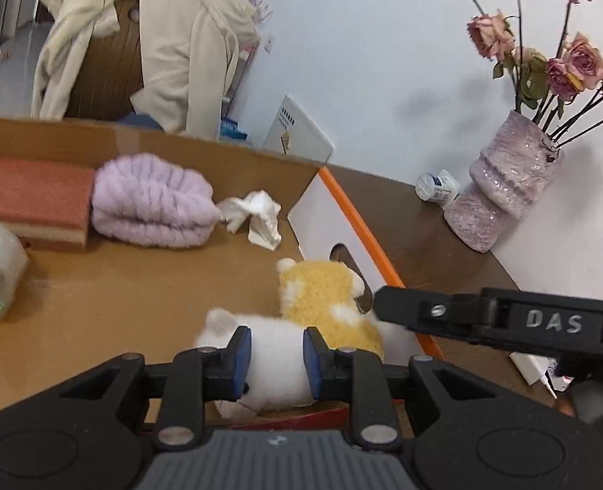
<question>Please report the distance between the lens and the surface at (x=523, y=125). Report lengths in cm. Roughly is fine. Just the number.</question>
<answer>44</answer>
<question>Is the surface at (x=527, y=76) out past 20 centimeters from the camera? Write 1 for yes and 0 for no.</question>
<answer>1</answer>
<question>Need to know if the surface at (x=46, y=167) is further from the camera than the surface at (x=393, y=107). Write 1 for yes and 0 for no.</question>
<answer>0</answer>
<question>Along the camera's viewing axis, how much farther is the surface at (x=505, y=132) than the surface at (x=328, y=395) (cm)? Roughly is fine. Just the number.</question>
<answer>38</answer>
